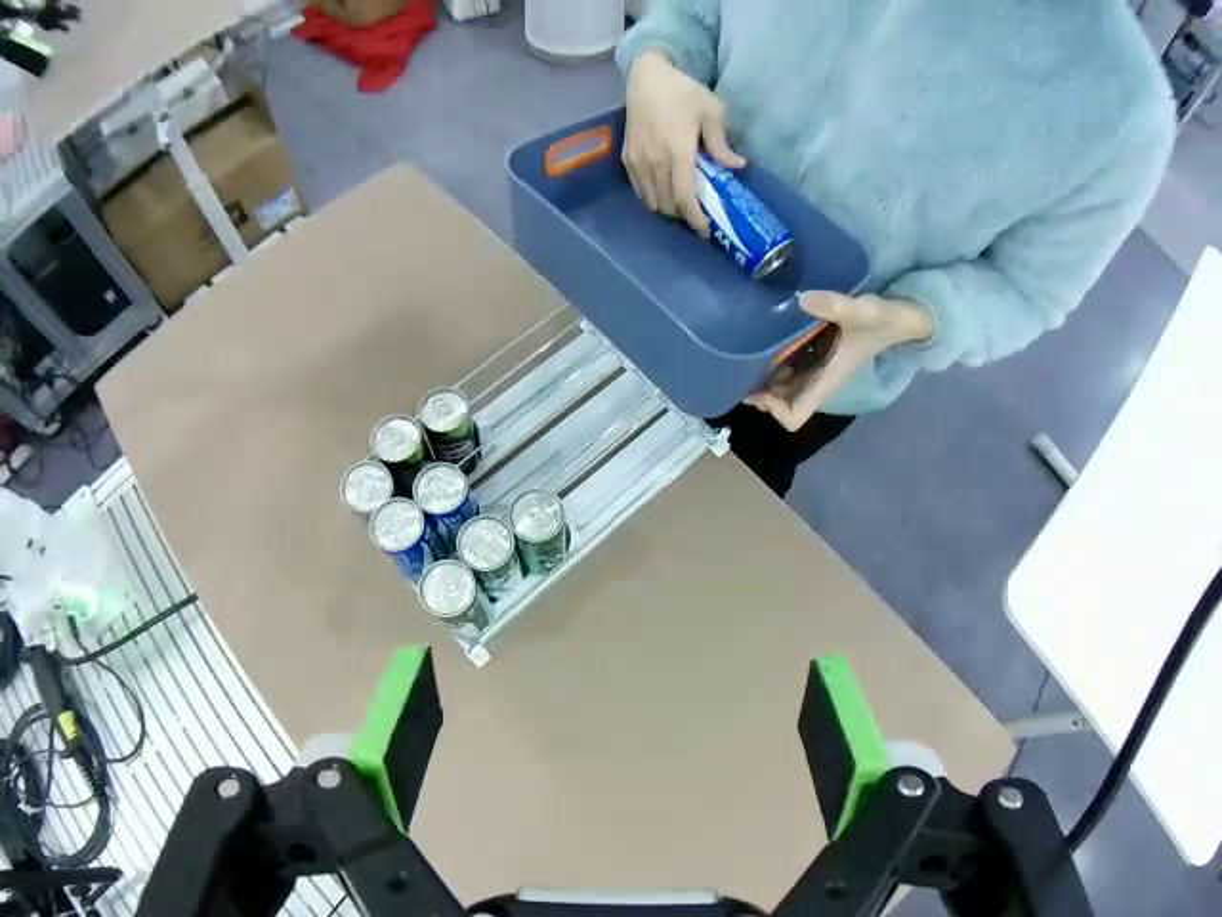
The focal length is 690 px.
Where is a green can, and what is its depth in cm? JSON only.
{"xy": [537, 514], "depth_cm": 61.6}
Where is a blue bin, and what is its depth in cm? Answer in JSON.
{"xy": [684, 344], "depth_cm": 49.9}
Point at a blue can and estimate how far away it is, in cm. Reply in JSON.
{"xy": [745, 228], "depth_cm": 57.7}
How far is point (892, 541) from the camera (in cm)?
173.8
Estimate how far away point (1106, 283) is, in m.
2.146
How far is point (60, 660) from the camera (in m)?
0.735
